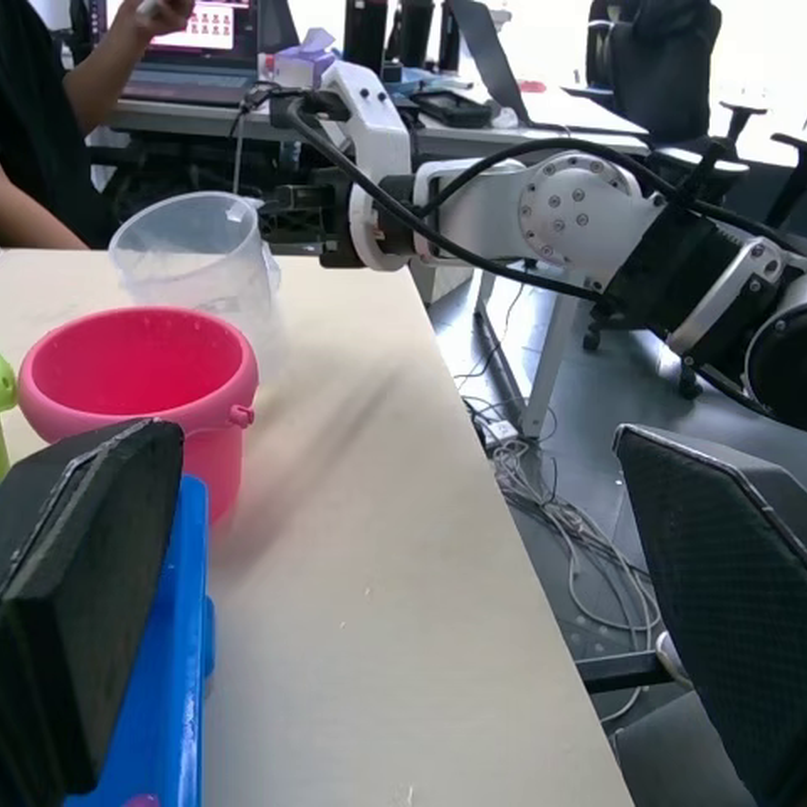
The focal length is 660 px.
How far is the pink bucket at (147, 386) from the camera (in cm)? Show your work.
Physical size ~ 11.2 cm
Edges: (44, 337), (241, 432)
Size in pixels = sqrt((241 - 44)**2 + (432 - 337)**2) = 219 px
Depth = focal length * physical size / size in pixels = 660 * 11.2 / 219 = 33.8 cm
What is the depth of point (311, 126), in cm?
37.4
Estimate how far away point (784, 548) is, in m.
0.06
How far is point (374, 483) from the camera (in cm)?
40.9
